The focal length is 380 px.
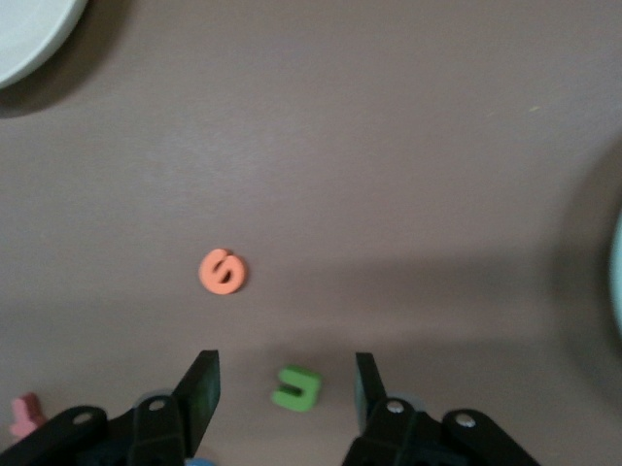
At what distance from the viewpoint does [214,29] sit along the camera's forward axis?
0.224m

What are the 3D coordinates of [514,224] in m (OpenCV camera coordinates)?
(0.114, -0.006, 0.213)

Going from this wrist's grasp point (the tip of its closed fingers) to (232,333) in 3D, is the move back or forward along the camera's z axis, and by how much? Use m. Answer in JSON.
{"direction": "forward", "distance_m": 0.069}

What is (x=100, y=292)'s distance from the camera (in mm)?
240

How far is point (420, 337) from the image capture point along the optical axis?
8.74 inches

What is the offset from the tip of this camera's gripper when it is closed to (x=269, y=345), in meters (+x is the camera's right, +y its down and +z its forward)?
(-0.016, 0.008, 0.067)

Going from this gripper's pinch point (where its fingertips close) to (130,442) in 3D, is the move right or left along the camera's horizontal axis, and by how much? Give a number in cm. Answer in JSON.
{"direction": "left", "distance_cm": 3.5}

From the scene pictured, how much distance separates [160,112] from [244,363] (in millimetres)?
164

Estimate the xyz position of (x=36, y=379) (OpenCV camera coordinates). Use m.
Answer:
(-0.184, 0.096, 0.248)

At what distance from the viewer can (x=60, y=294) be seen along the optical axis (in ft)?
0.796

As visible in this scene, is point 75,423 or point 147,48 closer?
point 75,423

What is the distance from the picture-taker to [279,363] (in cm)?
23.1

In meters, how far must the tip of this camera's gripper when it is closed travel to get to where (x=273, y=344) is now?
0.069

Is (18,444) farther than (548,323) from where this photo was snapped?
No

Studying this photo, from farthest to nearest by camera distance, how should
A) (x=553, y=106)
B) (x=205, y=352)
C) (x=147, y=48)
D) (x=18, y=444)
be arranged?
(x=147, y=48), (x=553, y=106), (x=205, y=352), (x=18, y=444)

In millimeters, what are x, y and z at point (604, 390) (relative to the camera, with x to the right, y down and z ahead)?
(165, 89, 212)

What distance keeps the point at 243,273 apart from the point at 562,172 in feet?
0.628

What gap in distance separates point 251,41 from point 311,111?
5.6 centimetres

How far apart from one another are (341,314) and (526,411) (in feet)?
0.398

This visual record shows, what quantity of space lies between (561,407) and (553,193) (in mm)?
123

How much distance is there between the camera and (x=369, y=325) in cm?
22.4

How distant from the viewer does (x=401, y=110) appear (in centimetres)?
21.6

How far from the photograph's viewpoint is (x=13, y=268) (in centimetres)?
24.5

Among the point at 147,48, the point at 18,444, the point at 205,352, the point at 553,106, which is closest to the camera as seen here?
the point at 18,444

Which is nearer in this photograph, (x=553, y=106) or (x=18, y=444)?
(x=18, y=444)

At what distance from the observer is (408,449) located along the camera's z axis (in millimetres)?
94

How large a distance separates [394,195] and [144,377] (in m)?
0.195
